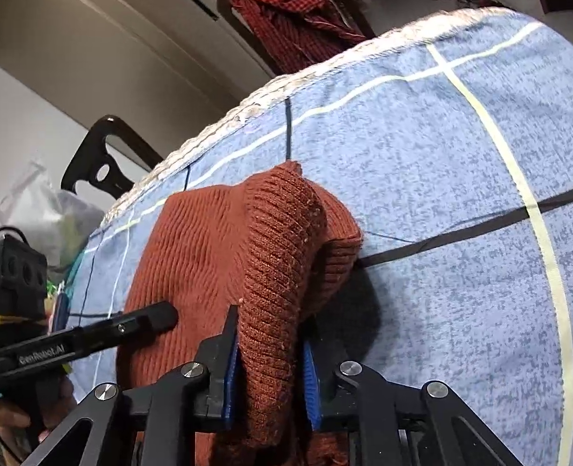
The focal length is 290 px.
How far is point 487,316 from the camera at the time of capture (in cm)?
10.3

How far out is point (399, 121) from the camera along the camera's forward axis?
0.601ft

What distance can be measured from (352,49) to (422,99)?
0.459 ft

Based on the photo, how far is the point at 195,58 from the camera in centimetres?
76.6

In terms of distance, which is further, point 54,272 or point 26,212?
point 54,272

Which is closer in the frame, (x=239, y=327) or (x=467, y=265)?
(x=239, y=327)

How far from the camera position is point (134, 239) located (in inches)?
14.74

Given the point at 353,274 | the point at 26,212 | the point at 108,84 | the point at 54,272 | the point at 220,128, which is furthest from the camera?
the point at 108,84

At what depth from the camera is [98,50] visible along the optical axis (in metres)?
0.660

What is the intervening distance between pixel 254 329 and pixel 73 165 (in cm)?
86.9

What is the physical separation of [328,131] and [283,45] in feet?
2.453

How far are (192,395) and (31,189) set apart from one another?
0.907 meters

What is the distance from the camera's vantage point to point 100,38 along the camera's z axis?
0.622 m

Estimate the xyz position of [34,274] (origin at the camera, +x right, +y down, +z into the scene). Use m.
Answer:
(-0.171, 0.027, 0.139)

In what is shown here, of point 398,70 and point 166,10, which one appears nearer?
point 398,70

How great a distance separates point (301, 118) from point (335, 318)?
0.597ft

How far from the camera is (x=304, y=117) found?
249 mm

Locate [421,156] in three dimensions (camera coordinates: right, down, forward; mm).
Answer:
(84, -47, 161)

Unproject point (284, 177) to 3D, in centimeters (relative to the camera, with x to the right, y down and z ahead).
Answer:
(-0.1, -1.7, 9.0)

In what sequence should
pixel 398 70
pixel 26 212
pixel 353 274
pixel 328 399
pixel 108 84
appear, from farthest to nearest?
1. pixel 108 84
2. pixel 26 212
3. pixel 398 70
4. pixel 353 274
5. pixel 328 399

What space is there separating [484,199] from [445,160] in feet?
0.119

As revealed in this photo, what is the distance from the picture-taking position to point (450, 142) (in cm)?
15.1

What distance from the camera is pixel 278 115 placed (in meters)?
0.274
